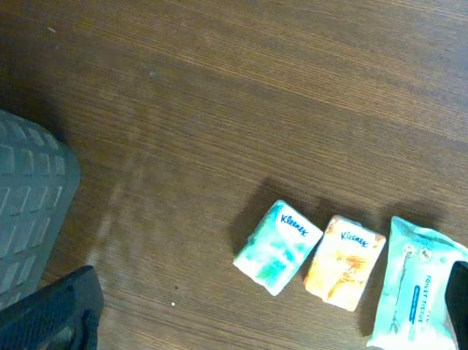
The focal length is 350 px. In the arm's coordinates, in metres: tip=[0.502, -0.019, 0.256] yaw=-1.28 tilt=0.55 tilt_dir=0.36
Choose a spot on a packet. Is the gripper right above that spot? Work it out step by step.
Packet: pixel (283, 239)
Going straight down, the gripper lands at: (286, 219)
Offset right in the picture ≈ -0.002 m
Offset up in the picture ≈ -0.018 m
Picture right, in the arm's axes = (cos(yaw), sin(yaw)) = (cos(-1.28), sin(-1.28)) = (0.287, -0.958)
Picture up, in the arm's axes = (-sin(yaw), cos(yaw)) = (0.958, 0.287)
Move = offset right × picture right + offset up × picture up = -0.002 × (0.287, -0.958) + (-0.018) × (0.958, 0.287) = (-0.018, -0.003) m
Goal = tip + move = (0.502, -0.019) + (-0.018, -0.003) = (0.484, -0.022) m
Distance to move = √((-0.018)² + (-0.003)²) = 0.018 m
Lined up (within 0.02 m)? 0.018 < 0.02, so yes
